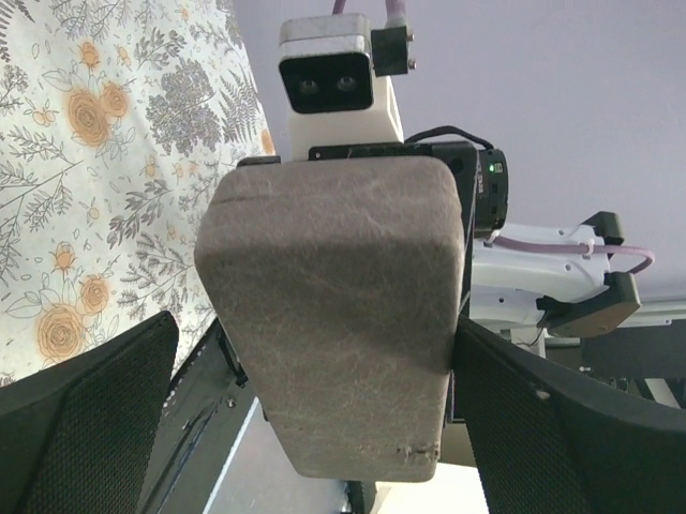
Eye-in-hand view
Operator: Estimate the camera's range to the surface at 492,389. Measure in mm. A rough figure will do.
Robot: 112 mm
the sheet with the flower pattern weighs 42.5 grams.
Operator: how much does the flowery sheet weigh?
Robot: it weighs 42.5 grams.
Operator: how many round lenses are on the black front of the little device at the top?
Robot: there are two lenses.
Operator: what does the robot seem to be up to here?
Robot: it seems to be gripping a grey-brown blocky object, maybe to pick it up or move it.
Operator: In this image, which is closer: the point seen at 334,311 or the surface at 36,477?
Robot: the surface at 36,477
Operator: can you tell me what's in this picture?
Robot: a grey-brown block-shaped object is held up close between two dark gripper fingers, with a white and black robot arm, a floral-patterned sheet and a pale purple wall behind it.
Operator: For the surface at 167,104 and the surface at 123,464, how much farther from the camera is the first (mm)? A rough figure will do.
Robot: 363 mm
